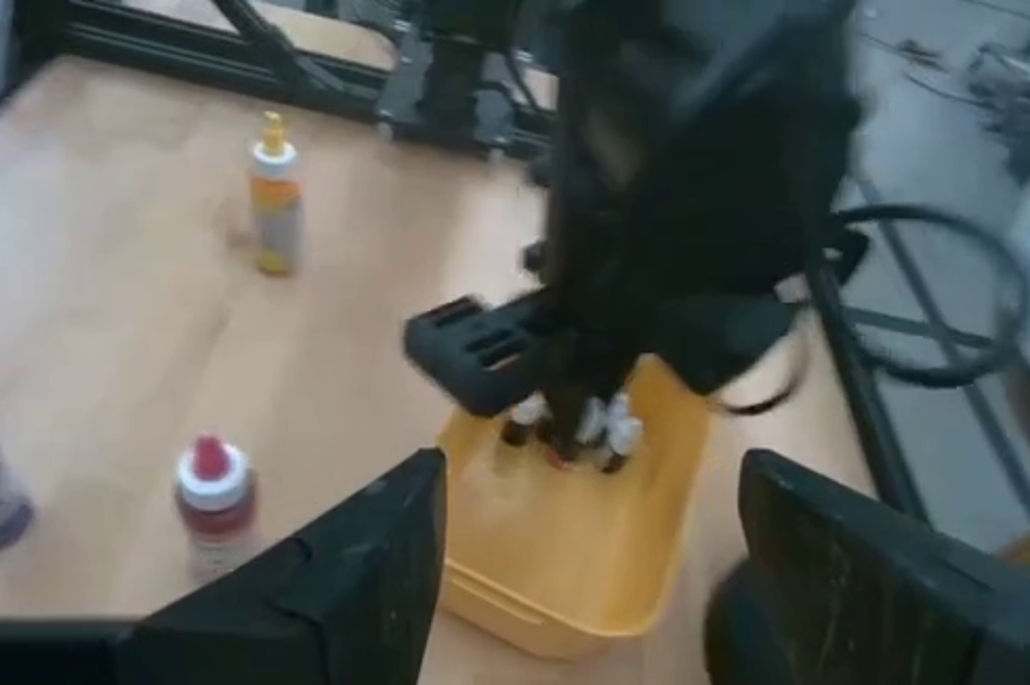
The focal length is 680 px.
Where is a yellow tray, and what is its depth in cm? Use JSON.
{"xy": [564, 534], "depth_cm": 41.5}
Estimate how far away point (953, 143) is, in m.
3.258
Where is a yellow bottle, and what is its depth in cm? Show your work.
Position in the image: (274, 188)
Endpoints: (276, 114), (276, 274)
Apparent size = 274 - 114 = 160 px
True size ≈ 11.4 cm
Distance = focal length × true size / apparent size = 680 × 11.4 / 160 = 48.5 cm
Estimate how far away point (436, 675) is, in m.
0.348
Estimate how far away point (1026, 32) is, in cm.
365.9
